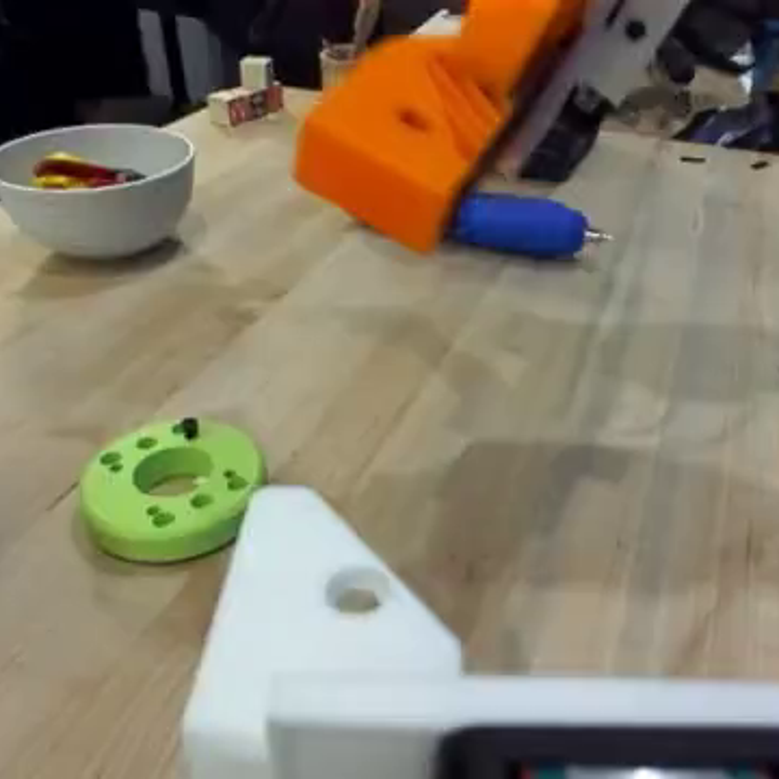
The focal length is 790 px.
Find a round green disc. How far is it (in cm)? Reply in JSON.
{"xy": [169, 483], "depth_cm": 40.9}
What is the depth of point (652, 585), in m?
0.370
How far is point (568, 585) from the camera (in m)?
0.368
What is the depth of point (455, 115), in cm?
19.8
